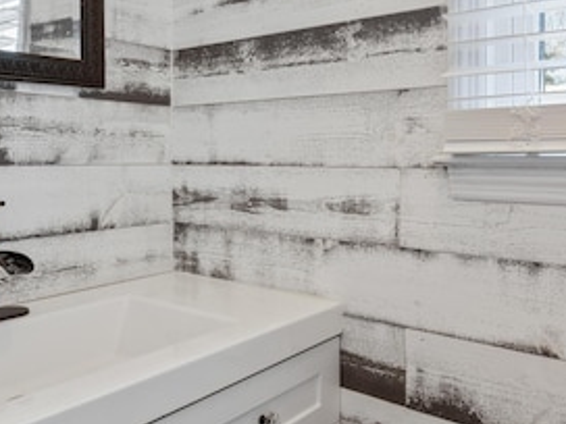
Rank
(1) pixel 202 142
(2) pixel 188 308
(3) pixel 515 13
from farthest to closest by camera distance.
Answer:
(1) pixel 202 142 → (2) pixel 188 308 → (3) pixel 515 13

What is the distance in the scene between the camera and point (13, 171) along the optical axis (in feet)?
4.14

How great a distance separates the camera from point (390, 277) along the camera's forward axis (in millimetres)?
1258

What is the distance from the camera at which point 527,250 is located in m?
1.08

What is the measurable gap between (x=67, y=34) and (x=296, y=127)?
1.79ft

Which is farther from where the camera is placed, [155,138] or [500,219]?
[155,138]

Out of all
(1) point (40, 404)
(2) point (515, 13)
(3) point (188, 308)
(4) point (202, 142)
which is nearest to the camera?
(1) point (40, 404)

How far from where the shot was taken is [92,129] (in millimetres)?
1412

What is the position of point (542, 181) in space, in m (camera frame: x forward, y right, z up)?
(1.04, 0.44, 0.05)

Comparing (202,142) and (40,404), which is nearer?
(40,404)

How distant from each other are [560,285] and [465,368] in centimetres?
24

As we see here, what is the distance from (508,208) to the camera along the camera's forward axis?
3.60 ft

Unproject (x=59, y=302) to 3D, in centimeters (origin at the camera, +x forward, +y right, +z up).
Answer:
(131, -47, -19)

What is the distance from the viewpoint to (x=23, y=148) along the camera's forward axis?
1.28 metres

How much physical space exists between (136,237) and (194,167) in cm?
23

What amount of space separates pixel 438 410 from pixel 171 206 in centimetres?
83

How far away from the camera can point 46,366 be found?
122 centimetres

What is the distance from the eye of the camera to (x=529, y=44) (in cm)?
108

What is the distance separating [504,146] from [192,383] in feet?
2.12

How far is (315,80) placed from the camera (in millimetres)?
1325

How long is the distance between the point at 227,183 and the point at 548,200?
2.49ft

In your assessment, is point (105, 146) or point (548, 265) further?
point (105, 146)

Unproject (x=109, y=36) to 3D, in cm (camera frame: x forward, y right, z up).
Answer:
(143, -41, 42)
